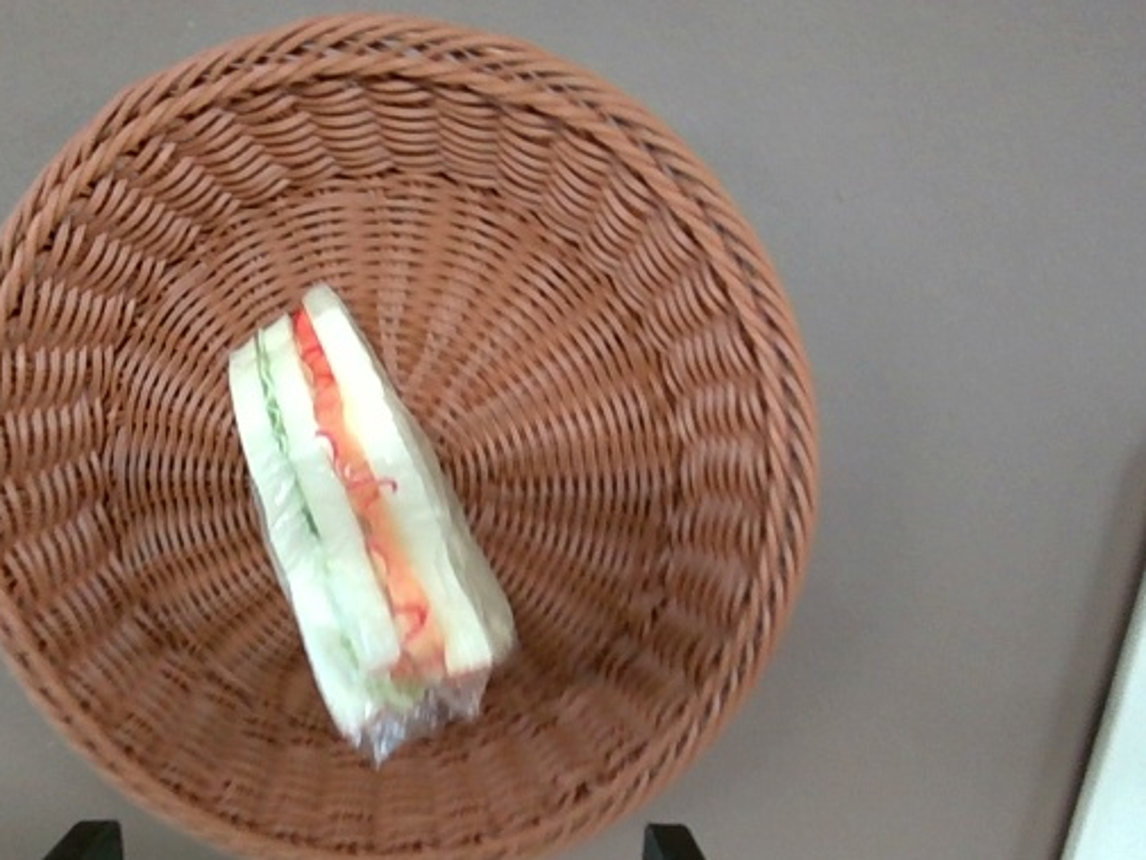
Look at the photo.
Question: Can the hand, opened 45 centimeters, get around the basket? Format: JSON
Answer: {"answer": true}

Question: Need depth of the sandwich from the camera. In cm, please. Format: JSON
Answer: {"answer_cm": 26.5}

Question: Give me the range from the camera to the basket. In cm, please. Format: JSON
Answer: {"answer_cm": 32.0}

